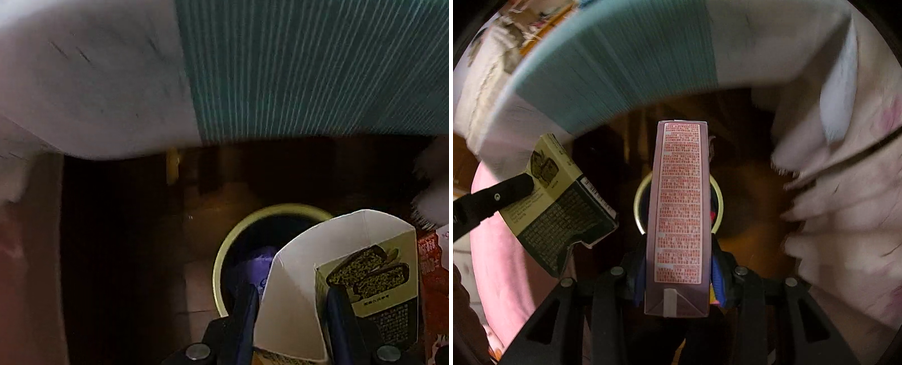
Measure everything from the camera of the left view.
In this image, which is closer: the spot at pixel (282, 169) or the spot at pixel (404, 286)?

I'd say the spot at pixel (404, 286).

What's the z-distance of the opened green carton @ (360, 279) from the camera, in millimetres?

Roughly 115 mm.

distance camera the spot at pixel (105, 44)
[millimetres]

Roughly 133 mm from the viewpoint.

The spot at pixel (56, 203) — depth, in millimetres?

Around 476 mm.

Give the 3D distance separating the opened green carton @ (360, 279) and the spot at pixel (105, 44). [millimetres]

Approximately 159 mm.

